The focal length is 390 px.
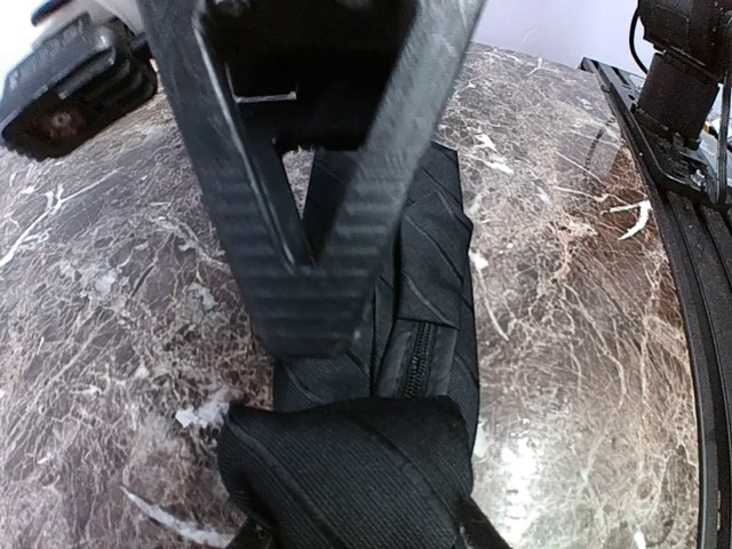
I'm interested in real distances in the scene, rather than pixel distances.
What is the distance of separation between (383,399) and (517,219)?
0.124 m

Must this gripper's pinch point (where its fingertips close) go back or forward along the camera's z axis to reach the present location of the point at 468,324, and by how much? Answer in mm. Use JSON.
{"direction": "forward", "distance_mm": 36}

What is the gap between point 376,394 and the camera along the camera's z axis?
0.110 meters

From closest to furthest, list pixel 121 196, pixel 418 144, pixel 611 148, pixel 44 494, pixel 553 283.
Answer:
pixel 418 144, pixel 44 494, pixel 553 283, pixel 121 196, pixel 611 148

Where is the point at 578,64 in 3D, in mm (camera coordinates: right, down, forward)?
(300, -286, 418)

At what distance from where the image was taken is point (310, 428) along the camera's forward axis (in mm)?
74

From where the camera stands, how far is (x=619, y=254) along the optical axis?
15.9 cm

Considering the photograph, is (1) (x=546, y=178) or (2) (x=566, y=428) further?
(1) (x=546, y=178)

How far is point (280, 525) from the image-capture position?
0.207ft

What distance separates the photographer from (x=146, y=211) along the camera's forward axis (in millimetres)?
175

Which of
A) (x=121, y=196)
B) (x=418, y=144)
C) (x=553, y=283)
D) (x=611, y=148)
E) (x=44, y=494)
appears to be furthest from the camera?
(x=611, y=148)

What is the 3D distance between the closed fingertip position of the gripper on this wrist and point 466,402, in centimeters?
3.9

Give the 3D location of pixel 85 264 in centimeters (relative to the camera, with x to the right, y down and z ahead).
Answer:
(-12.5, -0.5, 15.2)

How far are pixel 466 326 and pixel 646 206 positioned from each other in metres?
0.159

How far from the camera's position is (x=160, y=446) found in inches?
4.04

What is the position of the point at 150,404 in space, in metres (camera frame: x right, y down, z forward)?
(-0.067, 0.042, 0.112)

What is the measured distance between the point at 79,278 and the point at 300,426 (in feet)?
0.447

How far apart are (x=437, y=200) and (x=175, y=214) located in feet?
0.400

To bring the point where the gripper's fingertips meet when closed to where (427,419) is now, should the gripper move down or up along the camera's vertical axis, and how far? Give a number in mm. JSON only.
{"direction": "up", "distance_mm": 25}

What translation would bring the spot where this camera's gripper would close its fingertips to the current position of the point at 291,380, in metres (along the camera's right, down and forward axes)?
(-0.022, -0.023, 0.022)

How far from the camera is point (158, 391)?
115 mm

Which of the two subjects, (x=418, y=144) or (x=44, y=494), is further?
(x=44, y=494)

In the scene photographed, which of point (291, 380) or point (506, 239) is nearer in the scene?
point (291, 380)

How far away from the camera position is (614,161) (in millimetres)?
217

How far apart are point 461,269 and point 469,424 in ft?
0.194

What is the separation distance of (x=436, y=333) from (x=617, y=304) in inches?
3.41

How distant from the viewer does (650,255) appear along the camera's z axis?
0.159 meters
